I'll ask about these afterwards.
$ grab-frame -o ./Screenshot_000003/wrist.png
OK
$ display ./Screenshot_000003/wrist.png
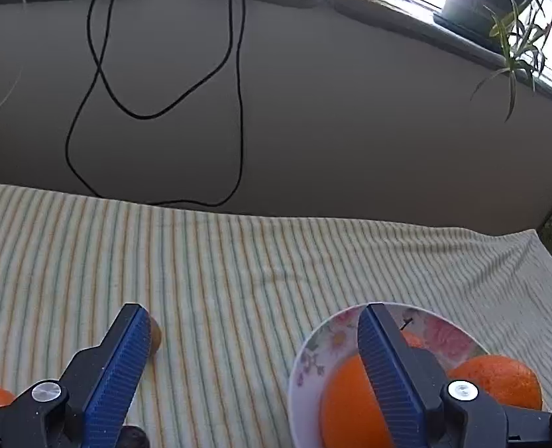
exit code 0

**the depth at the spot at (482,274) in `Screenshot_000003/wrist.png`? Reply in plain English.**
Its depth is about 39.4 cm.

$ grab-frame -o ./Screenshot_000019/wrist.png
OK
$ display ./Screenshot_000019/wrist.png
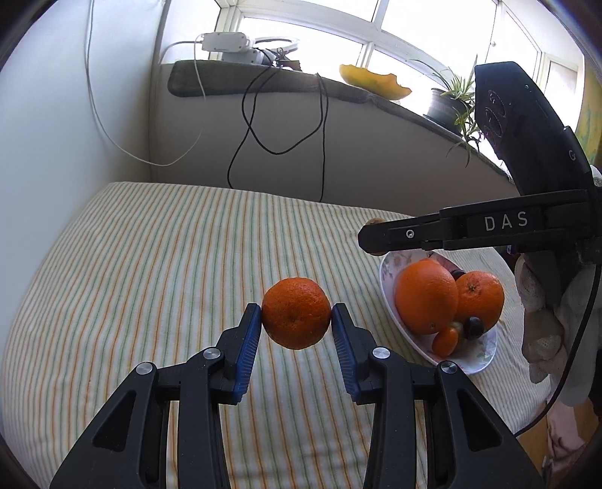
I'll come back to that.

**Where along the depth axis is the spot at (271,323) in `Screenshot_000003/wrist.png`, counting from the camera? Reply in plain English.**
Roughly 28.0 cm.

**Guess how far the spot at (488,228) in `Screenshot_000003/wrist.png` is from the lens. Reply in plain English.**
Approximately 77.6 cm.

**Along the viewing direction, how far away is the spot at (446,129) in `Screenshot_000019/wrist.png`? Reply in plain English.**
45.5 cm or so.

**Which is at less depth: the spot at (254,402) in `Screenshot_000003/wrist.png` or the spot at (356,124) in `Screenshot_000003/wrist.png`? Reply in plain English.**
the spot at (254,402) in `Screenshot_000003/wrist.png`

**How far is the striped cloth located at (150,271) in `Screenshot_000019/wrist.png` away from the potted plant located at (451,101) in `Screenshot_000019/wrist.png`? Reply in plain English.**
71.3 cm

